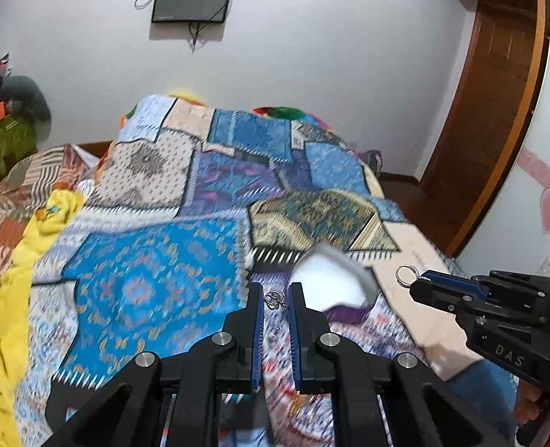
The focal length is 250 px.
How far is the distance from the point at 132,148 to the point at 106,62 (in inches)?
41.10

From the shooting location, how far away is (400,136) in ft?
6.03

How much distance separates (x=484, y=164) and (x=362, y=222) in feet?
5.77

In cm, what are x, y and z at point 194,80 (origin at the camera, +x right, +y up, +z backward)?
(-46.7, 82.4, -122.5)

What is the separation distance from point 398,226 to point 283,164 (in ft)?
1.21

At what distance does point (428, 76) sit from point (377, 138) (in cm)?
73.9

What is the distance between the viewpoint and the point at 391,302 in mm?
282

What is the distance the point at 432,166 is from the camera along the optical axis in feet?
6.28

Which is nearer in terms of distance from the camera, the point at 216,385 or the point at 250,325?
the point at 216,385

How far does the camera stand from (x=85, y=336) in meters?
0.20

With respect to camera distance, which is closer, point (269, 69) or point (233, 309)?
point (233, 309)

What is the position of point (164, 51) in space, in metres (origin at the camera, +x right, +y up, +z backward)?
(-0.615, 0.957, -1.050)

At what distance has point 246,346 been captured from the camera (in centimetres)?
7.6

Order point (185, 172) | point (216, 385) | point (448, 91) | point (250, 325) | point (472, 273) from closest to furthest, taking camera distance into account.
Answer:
point (216, 385) → point (250, 325) → point (185, 172) → point (472, 273) → point (448, 91)

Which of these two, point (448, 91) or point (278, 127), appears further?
point (448, 91)

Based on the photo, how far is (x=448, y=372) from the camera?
0.18 metres

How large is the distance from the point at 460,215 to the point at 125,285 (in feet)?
7.02

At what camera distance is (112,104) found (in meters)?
1.14

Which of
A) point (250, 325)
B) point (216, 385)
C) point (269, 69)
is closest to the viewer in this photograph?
point (216, 385)

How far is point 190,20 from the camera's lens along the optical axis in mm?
925

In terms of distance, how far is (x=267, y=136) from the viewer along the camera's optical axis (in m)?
0.77

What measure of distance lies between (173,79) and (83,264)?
131.6 cm

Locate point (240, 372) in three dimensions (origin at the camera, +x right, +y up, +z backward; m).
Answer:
(-0.011, -0.046, -0.068)
